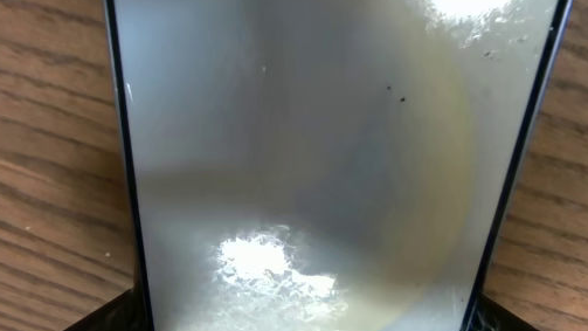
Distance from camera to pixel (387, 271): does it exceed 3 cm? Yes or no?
Yes
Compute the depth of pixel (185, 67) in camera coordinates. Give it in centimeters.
7.0 cm
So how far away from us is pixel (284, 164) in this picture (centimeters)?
7.4 cm
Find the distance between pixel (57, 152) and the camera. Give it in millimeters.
85 mm
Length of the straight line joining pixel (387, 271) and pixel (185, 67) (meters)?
0.058 m
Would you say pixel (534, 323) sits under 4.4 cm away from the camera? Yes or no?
No
